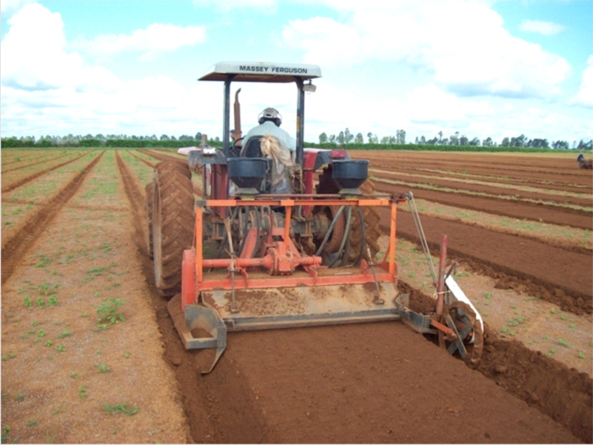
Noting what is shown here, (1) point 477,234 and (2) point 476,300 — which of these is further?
(1) point 477,234

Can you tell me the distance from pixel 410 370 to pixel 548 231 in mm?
8452

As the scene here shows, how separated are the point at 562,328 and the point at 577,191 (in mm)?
15148

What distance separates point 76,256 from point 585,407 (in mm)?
7297

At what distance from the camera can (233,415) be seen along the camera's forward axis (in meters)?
3.86

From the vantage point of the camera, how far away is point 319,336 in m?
4.96

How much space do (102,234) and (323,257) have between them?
18.0ft

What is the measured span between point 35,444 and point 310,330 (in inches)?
93.9

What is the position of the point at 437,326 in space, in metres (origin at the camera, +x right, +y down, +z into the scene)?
(1.23, 0.91, 4.95)

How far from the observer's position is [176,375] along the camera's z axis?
4566 mm

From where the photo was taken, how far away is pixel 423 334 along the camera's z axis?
17.5 ft

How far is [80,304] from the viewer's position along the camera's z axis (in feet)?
20.9

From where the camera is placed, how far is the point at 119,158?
141ft

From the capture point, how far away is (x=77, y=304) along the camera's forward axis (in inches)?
250

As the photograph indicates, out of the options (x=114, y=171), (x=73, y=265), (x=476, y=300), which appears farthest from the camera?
(x=114, y=171)

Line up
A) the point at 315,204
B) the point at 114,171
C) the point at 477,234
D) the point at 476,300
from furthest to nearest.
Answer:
the point at 114,171 > the point at 477,234 > the point at 476,300 > the point at 315,204

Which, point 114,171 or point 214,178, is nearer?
point 214,178

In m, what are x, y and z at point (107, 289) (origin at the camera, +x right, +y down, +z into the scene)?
(-2.32, 0.83, 6.98)

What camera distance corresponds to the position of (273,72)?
5801mm

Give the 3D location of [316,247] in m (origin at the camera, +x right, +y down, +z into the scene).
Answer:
(0.25, 0.31, 7.09)

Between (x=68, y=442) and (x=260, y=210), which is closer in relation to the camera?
(x=68, y=442)

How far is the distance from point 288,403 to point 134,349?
5.99ft

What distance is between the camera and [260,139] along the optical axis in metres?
6.21
